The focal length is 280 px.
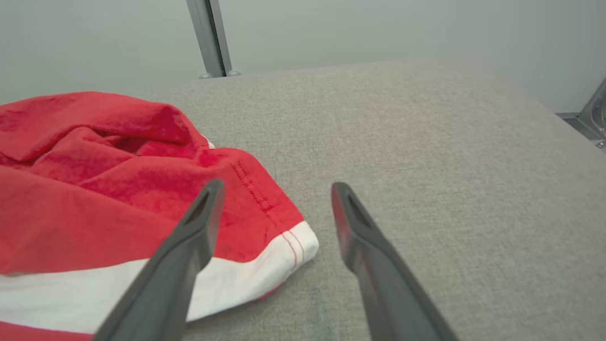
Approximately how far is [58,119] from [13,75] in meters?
0.665

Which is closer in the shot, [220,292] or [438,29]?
[220,292]

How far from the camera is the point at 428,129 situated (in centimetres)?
26.5

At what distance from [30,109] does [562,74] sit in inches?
41.25

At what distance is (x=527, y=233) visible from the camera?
18.7cm

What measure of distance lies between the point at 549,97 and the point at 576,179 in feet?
2.372

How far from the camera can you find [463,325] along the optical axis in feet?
0.488

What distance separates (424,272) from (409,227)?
3.1cm

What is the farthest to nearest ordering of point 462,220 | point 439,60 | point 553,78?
point 553,78 > point 439,60 > point 462,220

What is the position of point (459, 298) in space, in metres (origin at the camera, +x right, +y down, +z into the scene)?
(0.089, 0.073, 0.158)

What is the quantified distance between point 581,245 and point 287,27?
591 millimetres

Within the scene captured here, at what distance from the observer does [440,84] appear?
33.1 centimetres

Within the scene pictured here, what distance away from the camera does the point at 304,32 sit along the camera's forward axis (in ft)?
1.992

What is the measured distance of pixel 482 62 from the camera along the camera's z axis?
2.224ft

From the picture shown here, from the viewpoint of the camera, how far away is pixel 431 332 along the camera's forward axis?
6.0cm

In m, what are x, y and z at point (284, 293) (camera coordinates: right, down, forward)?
(-0.011, 0.072, 0.158)

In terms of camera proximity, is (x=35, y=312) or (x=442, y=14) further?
(x=442, y=14)

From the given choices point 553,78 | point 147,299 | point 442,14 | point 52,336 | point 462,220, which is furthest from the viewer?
point 553,78

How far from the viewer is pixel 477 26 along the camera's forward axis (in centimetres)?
62.1

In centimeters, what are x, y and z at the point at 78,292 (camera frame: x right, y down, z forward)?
(-13.0, 7.1, 14.4)

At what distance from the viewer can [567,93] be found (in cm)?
75.3
